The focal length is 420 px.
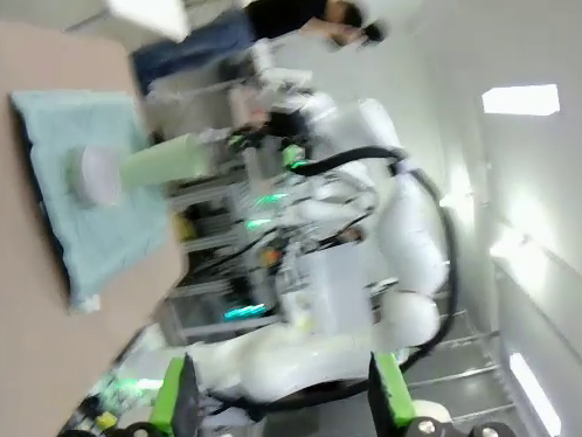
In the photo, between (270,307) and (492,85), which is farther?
(492,85)

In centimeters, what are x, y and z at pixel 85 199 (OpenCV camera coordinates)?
(-33.3, -3.5, 63.6)

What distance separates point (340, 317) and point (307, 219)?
2.288ft

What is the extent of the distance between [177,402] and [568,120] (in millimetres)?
3035

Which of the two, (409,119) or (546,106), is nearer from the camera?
(546,106)

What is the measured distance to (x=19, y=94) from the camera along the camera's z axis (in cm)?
55.3

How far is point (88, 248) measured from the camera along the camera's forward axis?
661 millimetres

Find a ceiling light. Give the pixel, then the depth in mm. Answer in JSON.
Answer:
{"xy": [520, 98], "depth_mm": 3047}

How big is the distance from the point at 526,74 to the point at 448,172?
255.5 cm

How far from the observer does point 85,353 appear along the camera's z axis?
60.2cm

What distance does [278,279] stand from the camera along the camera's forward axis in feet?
9.250

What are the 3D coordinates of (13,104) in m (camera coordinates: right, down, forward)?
(-0.425, -0.180, 0.539)

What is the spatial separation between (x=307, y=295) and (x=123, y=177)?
214.9 centimetres

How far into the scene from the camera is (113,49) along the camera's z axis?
2.900 feet

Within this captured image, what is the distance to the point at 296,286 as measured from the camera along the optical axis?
282.3cm

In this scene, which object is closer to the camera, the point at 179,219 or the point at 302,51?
the point at 179,219

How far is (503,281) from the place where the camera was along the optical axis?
12.747 ft

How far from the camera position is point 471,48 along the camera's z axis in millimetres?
3955
